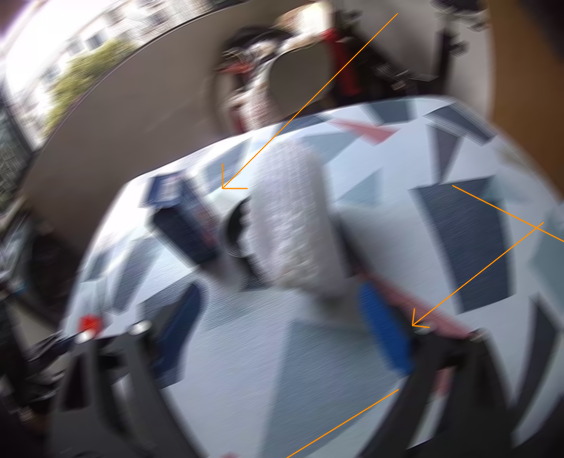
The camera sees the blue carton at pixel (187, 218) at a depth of 7.7 inches.
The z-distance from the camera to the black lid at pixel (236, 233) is 9.6 inches.
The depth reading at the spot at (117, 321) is 9.1 inches.
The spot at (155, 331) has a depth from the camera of 2.7 inches.
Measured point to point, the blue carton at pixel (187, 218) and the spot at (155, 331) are 5.7 inches apart.
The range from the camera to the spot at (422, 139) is 9.6 inches.
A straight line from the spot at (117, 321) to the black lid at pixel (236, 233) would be 9.4 inches long.
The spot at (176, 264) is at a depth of 10.2 inches.
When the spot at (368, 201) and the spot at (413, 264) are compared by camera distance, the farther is the spot at (368, 201).
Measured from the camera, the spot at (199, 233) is 8.4 inches away.
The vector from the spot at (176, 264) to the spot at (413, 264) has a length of 10.6 inches.
